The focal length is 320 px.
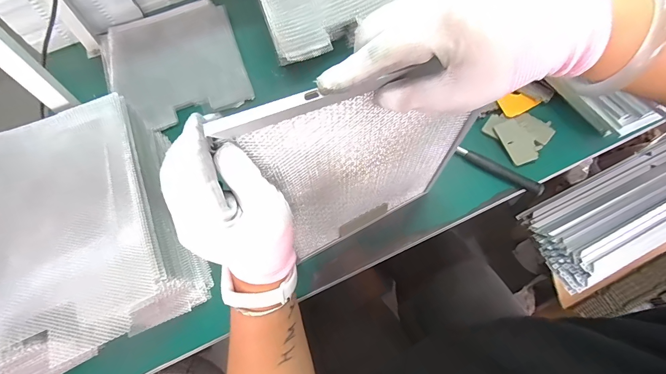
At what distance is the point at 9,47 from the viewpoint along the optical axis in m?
0.441

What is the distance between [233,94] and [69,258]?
0.398m

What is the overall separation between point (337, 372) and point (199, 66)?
2.136 feet

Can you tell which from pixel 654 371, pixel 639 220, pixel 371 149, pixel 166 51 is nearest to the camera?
pixel 654 371

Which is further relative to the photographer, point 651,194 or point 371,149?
point 651,194

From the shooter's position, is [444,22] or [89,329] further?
[89,329]

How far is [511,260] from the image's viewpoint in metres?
1.266

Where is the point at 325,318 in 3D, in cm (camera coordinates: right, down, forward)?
(-1.2, 22.2, 54.7)

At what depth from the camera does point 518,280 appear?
4.104 ft

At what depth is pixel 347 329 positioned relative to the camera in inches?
21.57

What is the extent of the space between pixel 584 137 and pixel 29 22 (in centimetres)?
114.6

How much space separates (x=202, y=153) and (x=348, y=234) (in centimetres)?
35.8

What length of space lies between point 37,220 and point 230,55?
465 millimetres

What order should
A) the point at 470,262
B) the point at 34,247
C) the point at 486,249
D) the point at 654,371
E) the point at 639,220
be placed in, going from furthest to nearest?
the point at 486,249 → the point at 639,220 → the point at 470,262 → the point at 34,247 → the point at 654,371

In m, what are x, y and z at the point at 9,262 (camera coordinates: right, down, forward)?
(-0.392, 0.092, 0.393)

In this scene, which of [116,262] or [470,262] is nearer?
[116,262]

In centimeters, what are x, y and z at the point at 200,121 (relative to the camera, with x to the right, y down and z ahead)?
(-8.4, -4.2, 20.6)

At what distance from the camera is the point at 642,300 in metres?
0.877

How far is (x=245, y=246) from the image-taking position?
235mm

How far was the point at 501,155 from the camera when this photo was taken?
583 millimetres

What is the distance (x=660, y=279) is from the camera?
865mm

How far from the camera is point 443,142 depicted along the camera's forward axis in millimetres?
388

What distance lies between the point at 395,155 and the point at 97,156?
421 mm
